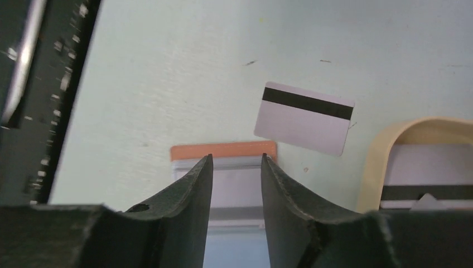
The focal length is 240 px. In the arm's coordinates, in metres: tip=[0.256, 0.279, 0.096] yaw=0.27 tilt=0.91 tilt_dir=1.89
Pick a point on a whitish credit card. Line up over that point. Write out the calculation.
Whitish credit card: pixel (304, 116)
Going straight down, the gripper lands at: (242, 152)
Gap right in the picture ≈ 0.060 m
Gap up in the picture ≈ 0.034 m
Picture right, in the arm's axes = (cos(yaw), sin(yaw)) = (cos(0.27), sin(0.27)) = (0.964, 0.267)
Picture up, in the arm's axes = (-sin(yaw), cos(yaw)) = (-0.267, 0.964)
Move = gap right × picture right + gap up × picture up = 0.060 × (0.964, 0.267) + 0.034 × (-0.267, 0.964) = (0.049, 0.049) m
New position = tip + move = (0.256, 0.279) + (0.049, 0.049) = (0.305, 0.328) m
Length of the move = √(0.049² + 0.049²) = 0.069 m
Lined up before the move (within 0.02 m)? 0.069 ≥ 0.02, so no
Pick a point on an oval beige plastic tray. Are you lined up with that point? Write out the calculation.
Oval beige plastic tray: pixel (426, 130)
Going straight down, the gripper lands at: (242, 152)
Gap right in the picture ≈ 0.167 m
Gap up in the picture ≈ 0.020 m
Picture right, in the arm's axes = (cos(yaw), sin(yaw)) = (cos(0.27), sin(0.27)) = (0.964, 0.267)
Picture up, in the arm's axes = (-sin(yaw), cos(yaw)) = (-0.267, 0.964)
Move = gap right × picture right + gap up × picture up = 0.167 × (0.964, 0.267) + 0.020 × (-0.267, 0.964) = (0.156, 0.064) m
New position = tip + move = (0.256, 0.279) + (0.156, 0.064) = (0.412, 0.343) m
Length of the move = √(0.156² + 0.064²) = 0.169 m
Lined up (within 0.02 m)? 0.169 ≥ 0.02, so no
